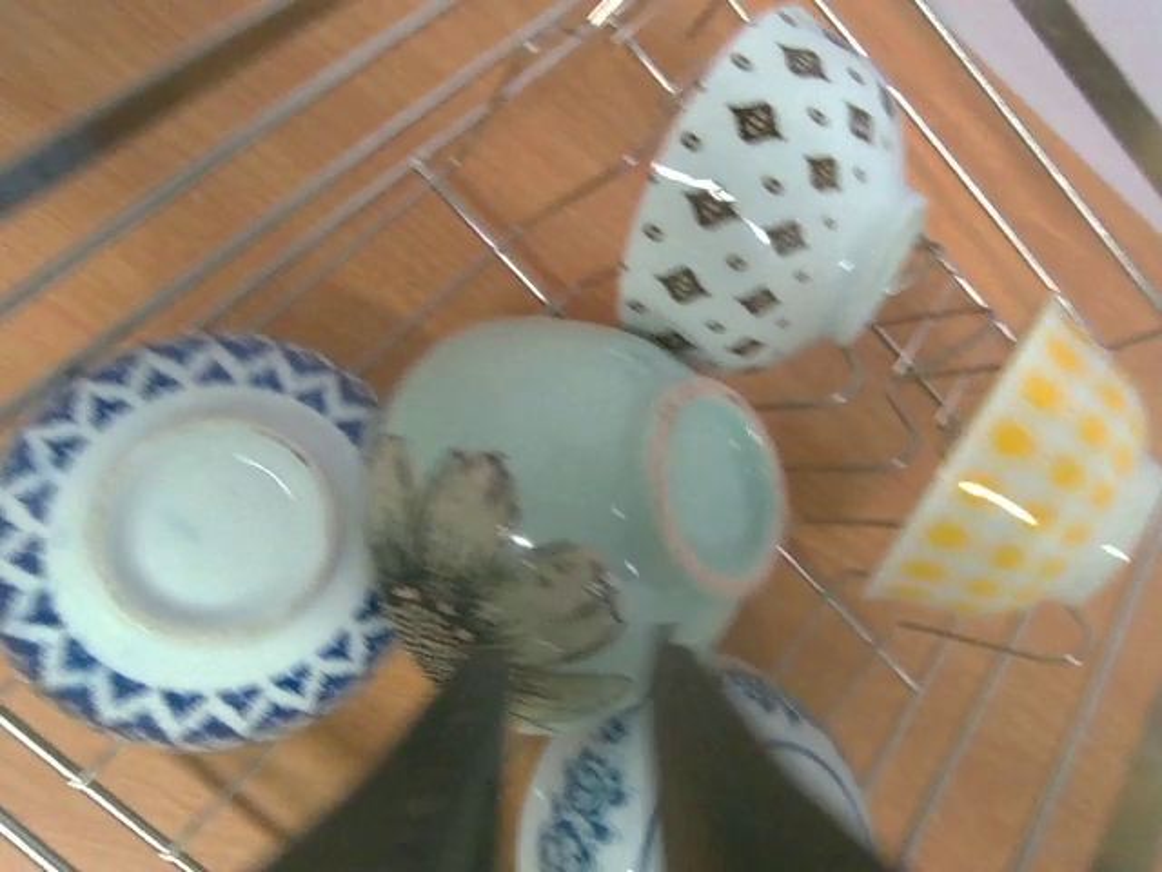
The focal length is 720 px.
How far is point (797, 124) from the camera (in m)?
0.177
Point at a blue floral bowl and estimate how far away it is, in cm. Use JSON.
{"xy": [600, 818], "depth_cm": 18.6}
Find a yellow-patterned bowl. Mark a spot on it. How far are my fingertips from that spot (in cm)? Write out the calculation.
Where the fingertips would meet: pixel (580, 684), depth ≈ 9.5 cm
Yellow-patterned bowl: pixel (1017, 473), depth ≈ 19.1 cm
Ahead = object depth - fingertip depth = 19.1 - 9.5 = 9.6 cm
Right of the fingertips ≈ 11.9 cm
Down from the fingertips ≈ -2.2 cm
Total distance = √(ahead² + right² + down²) = √(9.6² + 11.9² + (-2.2)²) = 15.4 cm
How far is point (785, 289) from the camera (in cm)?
18.9
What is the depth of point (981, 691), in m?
0.327
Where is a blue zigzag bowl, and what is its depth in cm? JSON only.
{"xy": [200, 545], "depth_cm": 15.3}
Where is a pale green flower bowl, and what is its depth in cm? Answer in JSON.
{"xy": [545, 491], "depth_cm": 16.1}
